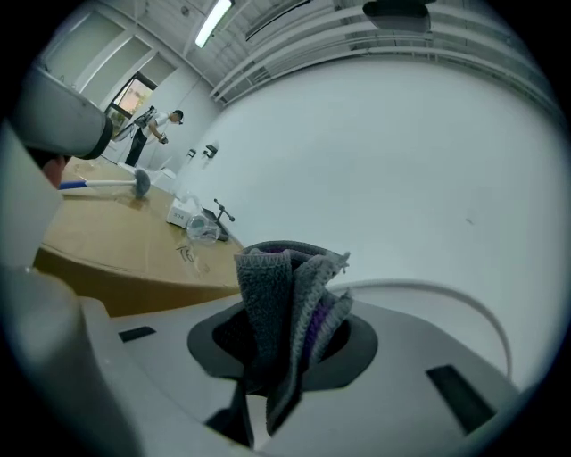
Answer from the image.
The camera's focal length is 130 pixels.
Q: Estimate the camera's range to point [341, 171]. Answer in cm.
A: About 40.1 centimeters.
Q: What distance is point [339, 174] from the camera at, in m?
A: About 0.401 meters.
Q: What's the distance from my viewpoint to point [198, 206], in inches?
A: About 18.7 inches.
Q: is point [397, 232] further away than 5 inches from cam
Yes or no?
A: Yes.
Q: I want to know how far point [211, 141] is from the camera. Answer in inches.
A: About 52.0 inches.
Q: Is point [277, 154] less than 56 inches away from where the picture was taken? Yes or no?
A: Yes.
